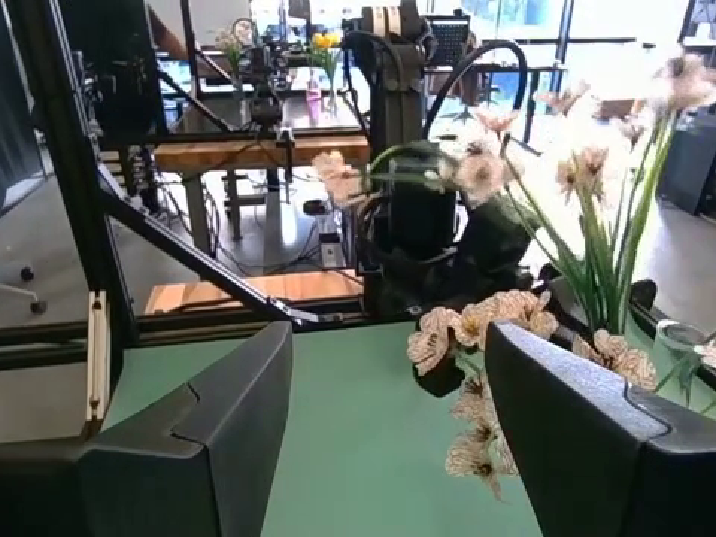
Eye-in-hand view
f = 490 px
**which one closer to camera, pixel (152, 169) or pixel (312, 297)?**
pixel (312, 297)

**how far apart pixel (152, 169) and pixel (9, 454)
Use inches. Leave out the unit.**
74.0

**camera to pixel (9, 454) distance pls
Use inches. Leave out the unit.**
1.4

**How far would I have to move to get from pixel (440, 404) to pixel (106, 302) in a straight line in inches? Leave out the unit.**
17.2

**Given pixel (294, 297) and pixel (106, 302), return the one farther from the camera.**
pixel (294, 297)

